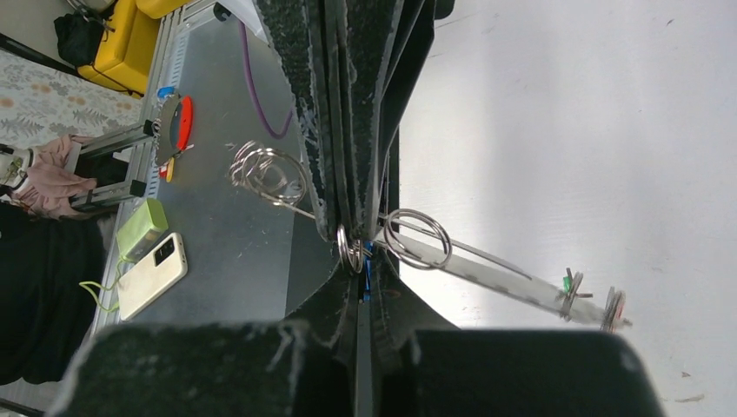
* **depth to the spot at (660, 367):** 0.285 meters.
* **the spot at (659, 107) distance from viewpoint:** 0.330 meters.
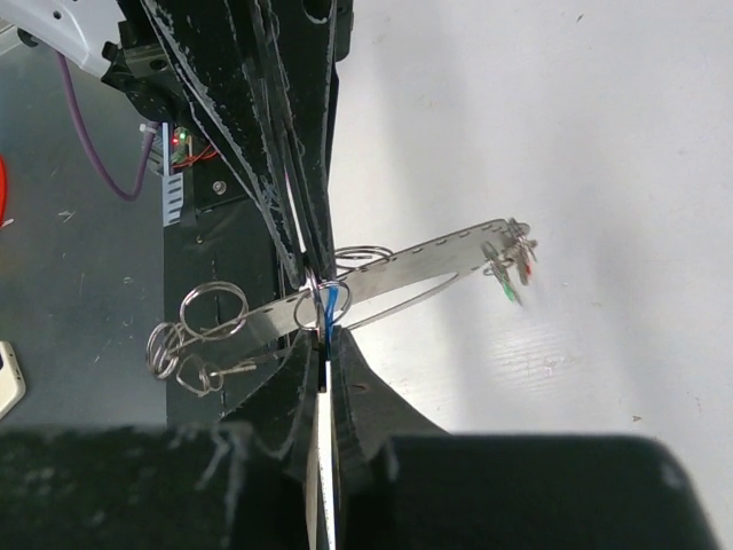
* **depth to the spot at (36, 283):** 0.564 meters.
* **the spot at (557, 331) distance from viewpoint:** 0.361 meters.
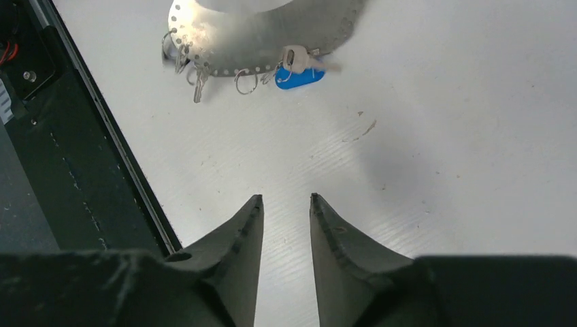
* **depth to the spot at (401, 42):** 0.264 meters.
* **the spot at (369, 123) distance from viewpoint:** 0.272 meters.
